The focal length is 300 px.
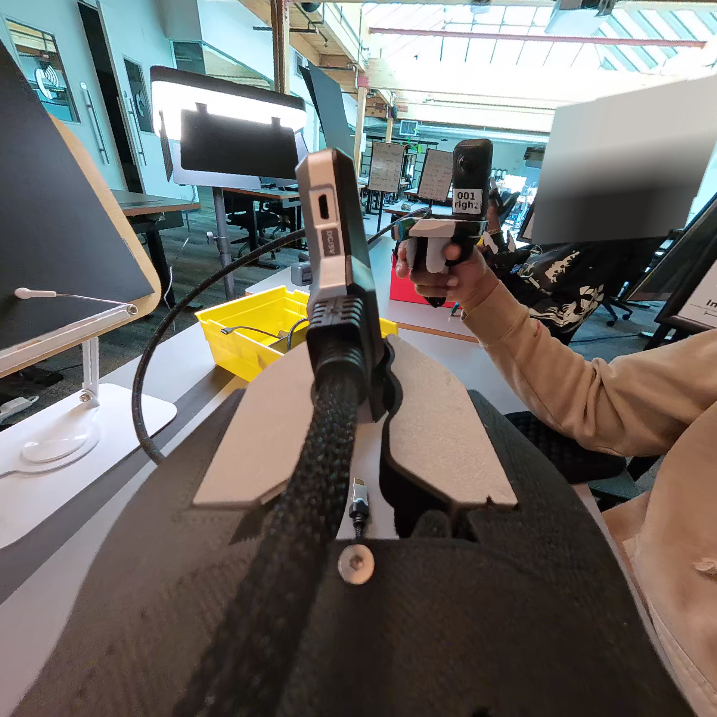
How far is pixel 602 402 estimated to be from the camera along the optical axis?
1.375ft

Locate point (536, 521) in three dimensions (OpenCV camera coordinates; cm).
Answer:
(3.5, 3.3, 6.0)

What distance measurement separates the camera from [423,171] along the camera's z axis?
89.52 inches

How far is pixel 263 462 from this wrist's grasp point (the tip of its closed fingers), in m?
0.083

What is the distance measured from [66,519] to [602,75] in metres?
7.389

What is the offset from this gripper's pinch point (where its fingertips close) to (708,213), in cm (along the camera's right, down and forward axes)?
(71.7, -28.9, 47.2)

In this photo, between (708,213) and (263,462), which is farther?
(708,213)

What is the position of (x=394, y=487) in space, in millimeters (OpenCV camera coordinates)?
(9, 31, 72)

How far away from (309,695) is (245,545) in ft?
0.074

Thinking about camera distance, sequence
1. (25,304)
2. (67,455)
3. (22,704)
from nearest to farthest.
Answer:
(22,704), (25,304), (67,455)

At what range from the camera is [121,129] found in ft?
13.559

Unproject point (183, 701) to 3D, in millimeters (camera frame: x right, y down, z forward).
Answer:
(-22, 42, 37)

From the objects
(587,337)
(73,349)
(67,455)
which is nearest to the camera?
(67,455)

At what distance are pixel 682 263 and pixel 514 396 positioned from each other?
567mm

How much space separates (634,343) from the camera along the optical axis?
2618mm

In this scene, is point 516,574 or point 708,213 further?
point 708,213

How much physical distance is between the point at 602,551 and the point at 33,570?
429mm

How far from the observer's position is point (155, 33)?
4.311m

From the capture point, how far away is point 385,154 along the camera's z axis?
2.286m

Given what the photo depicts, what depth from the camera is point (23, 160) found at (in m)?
0.303

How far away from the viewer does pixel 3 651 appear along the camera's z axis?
227mm

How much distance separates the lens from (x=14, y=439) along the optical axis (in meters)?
0.375

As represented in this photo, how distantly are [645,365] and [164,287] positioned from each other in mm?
2693

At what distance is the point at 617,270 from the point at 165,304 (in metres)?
2.687

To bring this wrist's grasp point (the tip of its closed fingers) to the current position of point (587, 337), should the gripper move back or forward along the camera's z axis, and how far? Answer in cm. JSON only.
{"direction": "forward", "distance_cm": 247.0}

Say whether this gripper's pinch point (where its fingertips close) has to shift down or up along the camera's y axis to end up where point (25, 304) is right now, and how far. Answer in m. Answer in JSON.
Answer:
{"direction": "up", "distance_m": 0.043}

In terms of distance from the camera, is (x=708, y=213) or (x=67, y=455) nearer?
(x=67, y=455)
